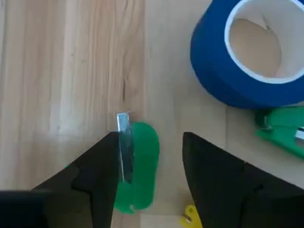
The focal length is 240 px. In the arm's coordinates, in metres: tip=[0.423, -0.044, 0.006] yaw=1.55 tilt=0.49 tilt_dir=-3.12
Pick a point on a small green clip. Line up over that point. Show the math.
Small green clip: at (136, 165)
Where the gripper would land: (152, 142)
Offset right in the image ≈ -0.007 m
Offset up in the image ≈ -0.009 m
Image right, in the arm's axes = (cos(yaw), sin(yaw)) = (cos(1.55), sin(1.55)) = (0.021, 1.000)
Image up, in the arm's axes = (-sin(yaw), cos(yaw)) = (-1.000, 0.021)
Move = offset right * image right + offset up * image up = -0.007 * (0.021, 1.000) + (-0.009) * (-1.000, 0.021) = (0.009, -0.007) m
Goal = tip + move = (0.423, -0.044) + (0.009, -0.007) = (0.432, -0.051) m
Length of the move = sqrt(0.009^2 + (-0.007)^2) = 0.011 m
Lined up before moving (within 0.02 m)? 0.011 < 0.02, so yes
